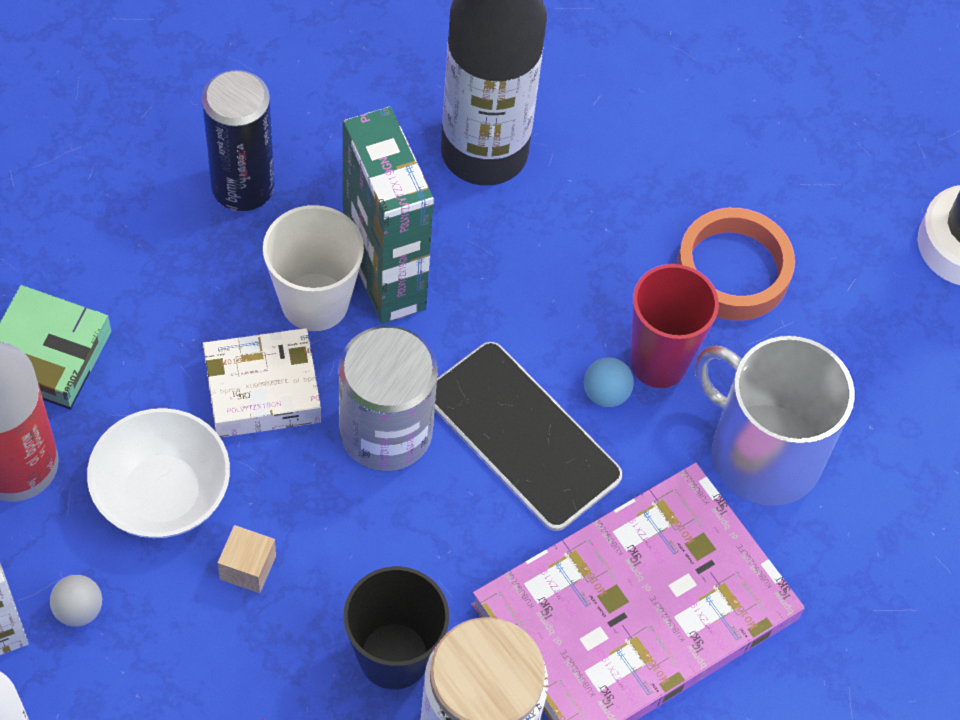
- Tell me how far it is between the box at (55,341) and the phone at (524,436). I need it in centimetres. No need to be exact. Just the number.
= 38
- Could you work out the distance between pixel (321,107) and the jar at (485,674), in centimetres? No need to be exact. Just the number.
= 59
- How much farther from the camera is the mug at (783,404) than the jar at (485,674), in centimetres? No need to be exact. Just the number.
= 26
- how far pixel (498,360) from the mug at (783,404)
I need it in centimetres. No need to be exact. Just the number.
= 23
